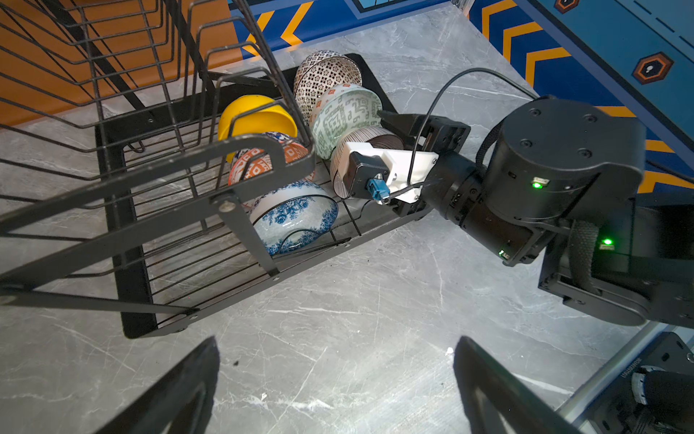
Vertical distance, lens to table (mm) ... 361
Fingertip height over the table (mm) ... 255
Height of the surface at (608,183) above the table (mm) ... 250
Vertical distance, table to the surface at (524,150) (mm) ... 250
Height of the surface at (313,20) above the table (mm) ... 18
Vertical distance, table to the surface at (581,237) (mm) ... 214
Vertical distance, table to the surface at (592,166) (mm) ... 259
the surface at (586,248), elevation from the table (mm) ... 213
